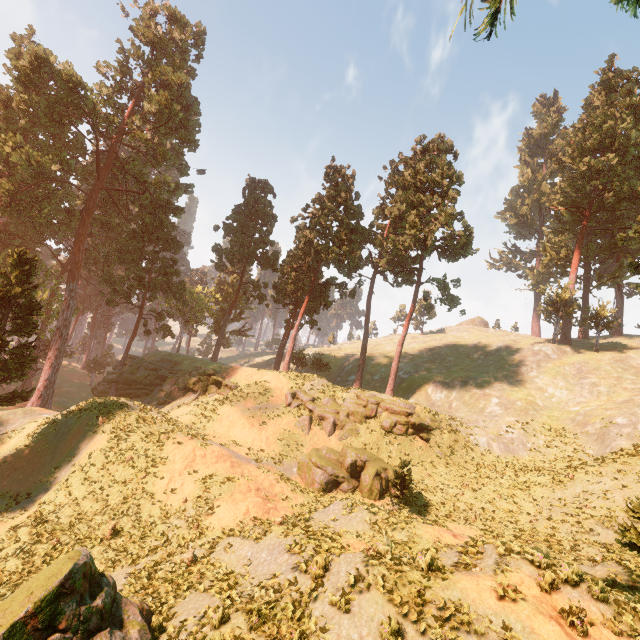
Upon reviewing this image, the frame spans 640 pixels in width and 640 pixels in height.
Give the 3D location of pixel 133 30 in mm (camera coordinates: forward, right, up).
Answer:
(42438, -24733, 38393)

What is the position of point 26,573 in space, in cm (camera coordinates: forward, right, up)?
(1404, -1288, -1112)

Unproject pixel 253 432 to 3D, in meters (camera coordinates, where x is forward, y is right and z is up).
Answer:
(29.78, -6.19, -10.47)

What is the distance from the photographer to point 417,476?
2716 cm

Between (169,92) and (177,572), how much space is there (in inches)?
2041

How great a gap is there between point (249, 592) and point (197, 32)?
204 feet

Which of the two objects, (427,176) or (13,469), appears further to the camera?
(427,176)

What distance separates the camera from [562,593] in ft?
29.9

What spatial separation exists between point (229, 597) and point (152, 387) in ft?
123

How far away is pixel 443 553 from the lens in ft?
40.1

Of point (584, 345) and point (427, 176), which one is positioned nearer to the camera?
point (427, 176)

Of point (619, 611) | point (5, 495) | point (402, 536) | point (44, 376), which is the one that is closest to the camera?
point (619, 611)

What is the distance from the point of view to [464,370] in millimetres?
47312

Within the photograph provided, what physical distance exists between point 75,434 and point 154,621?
67.5 feet

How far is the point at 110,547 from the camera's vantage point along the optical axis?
15703mm

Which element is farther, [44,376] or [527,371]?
[527,371]

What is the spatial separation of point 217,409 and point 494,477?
82.7ft

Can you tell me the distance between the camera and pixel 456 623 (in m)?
7.96

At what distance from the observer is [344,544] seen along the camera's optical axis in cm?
1281

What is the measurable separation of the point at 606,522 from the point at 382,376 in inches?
1256

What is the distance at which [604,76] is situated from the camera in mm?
53219

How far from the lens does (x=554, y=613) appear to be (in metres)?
8.40

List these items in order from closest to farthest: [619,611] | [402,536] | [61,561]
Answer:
[61,561] < [619,611] < [402,536]
